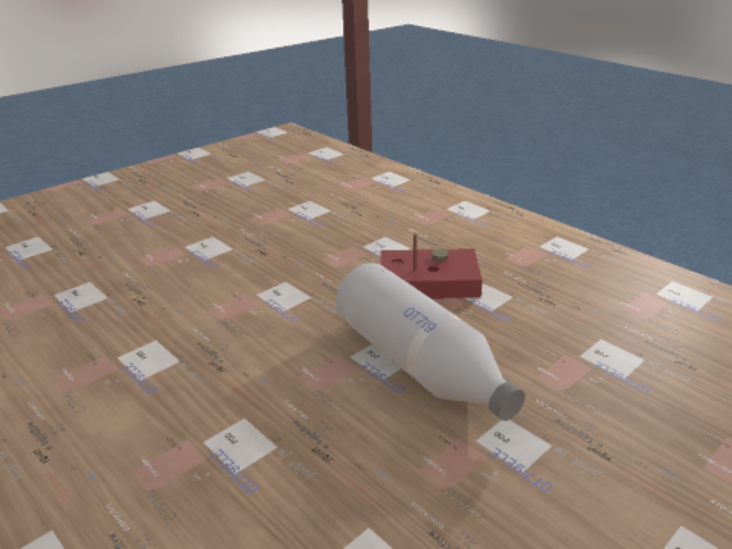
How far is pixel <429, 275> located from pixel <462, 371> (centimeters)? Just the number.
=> 21
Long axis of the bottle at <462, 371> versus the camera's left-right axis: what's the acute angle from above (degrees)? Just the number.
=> 55
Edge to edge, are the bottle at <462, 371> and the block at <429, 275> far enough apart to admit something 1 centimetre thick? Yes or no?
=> yes
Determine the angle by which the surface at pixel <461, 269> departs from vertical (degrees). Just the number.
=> 90
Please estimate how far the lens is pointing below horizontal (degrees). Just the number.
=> 31
